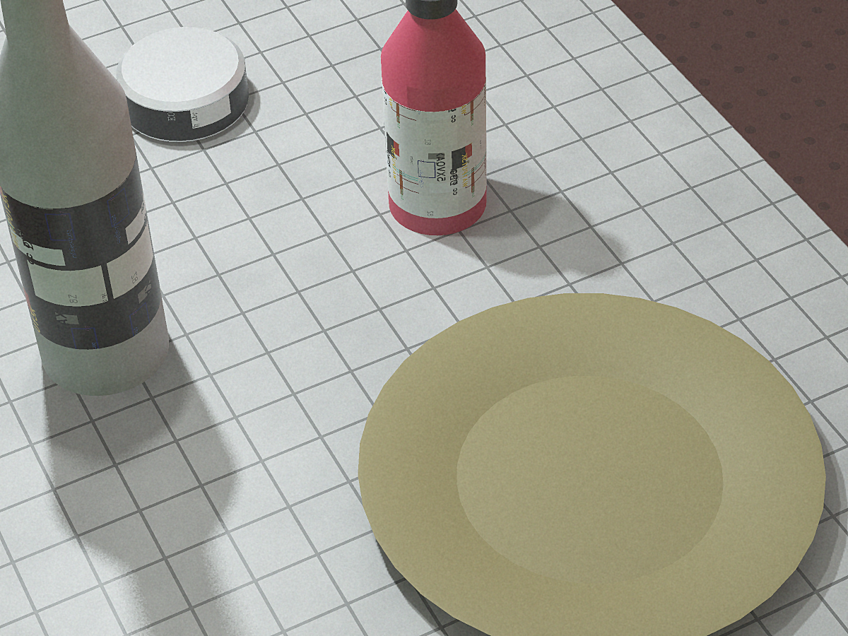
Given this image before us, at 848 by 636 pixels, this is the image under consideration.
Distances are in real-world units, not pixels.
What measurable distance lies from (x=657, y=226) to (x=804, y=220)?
9.2cm

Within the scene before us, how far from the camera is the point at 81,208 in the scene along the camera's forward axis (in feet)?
3.444

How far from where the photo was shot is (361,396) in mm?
1150

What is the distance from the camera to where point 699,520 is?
107.7 cm

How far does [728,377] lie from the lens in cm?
113.6

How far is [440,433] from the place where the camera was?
1.118m

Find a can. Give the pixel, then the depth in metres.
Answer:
(184, 84), 1.292 metres

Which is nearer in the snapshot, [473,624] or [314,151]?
[473,624]

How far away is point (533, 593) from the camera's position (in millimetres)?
1040

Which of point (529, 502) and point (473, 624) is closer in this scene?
point (473, 624)

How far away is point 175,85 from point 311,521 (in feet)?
1.137

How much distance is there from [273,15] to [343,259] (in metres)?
0.251

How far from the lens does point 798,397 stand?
3.667 feet

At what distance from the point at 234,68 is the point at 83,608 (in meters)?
0.407

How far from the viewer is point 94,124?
1.024 meters

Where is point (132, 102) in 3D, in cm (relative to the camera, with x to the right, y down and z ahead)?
(-18.9, -14.0, 129.1)

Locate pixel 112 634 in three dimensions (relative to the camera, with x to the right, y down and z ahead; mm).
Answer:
(-163, 166, 1041)

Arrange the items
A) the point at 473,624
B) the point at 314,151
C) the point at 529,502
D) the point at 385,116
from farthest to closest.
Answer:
the point at 314,151 → the point at 385,116 → the point at 529,502 → the point at 473,624
